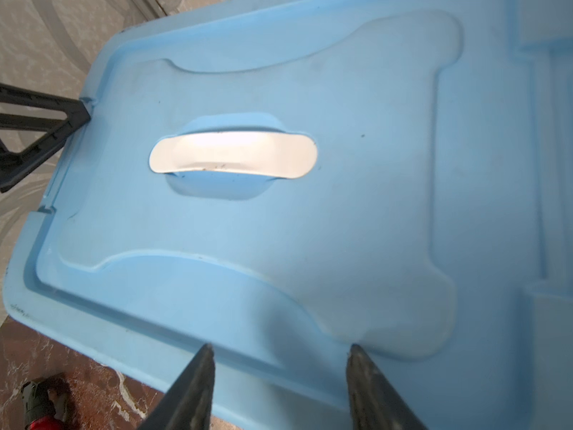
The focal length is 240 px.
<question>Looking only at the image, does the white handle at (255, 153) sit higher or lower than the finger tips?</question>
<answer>higher</answer>
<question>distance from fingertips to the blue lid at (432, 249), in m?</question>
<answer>0.074 m</answer>
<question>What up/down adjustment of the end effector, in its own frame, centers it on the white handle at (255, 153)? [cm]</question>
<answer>up by 5.5 cm</answer>
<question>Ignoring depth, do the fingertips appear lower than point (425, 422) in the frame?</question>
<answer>no</answer>
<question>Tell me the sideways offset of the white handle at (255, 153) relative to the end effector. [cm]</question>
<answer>left by 1.0 cm</answer>
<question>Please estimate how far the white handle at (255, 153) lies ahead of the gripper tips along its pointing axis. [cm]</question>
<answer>8.0 cm</answer>
